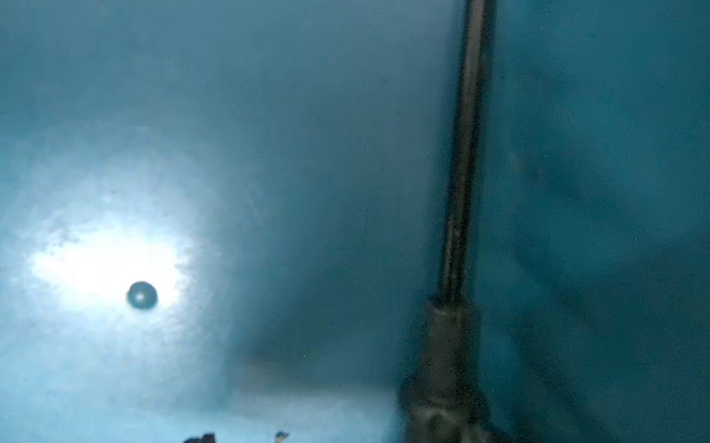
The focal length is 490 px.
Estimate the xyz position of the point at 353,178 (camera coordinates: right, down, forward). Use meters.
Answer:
(0.000, -0.008, 0.099)

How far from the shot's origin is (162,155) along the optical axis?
0.310 feet

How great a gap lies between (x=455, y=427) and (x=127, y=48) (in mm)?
91

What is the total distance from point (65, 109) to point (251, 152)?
0.118 ft

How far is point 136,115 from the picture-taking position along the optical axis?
0.092 metres

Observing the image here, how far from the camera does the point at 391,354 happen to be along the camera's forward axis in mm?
111

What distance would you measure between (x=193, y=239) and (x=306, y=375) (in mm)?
38

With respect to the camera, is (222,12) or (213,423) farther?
(213,423)

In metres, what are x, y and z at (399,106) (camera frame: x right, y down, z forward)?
(0.009, -0.021, 0.096)

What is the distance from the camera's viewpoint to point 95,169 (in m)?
0.094

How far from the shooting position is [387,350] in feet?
0.362

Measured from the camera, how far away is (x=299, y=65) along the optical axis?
9.1cm

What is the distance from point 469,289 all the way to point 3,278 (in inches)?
3.76

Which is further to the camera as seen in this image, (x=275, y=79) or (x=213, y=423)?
(x=213, y=423)

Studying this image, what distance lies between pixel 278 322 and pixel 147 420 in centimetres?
3.7

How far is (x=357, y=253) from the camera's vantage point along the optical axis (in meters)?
0.104

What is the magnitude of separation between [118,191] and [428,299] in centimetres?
6.6

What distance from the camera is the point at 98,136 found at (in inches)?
3.63

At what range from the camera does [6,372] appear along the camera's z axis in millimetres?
106

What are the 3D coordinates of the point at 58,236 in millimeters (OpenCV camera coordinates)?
(-60, 3, 98)
